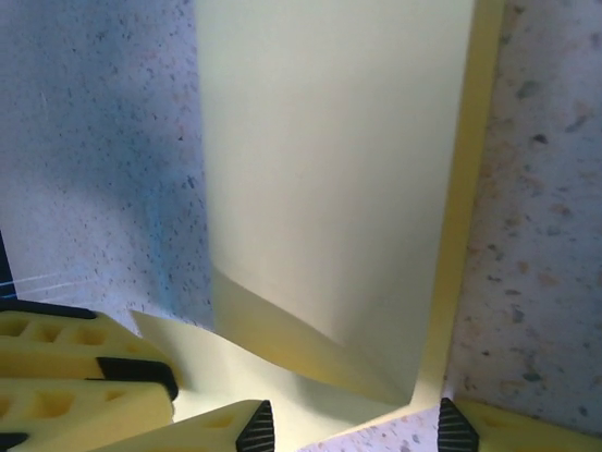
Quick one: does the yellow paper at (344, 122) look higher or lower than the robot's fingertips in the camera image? higher
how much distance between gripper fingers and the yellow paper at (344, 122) 66 millimeters
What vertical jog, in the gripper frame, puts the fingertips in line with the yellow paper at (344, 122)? 58 millimeters up
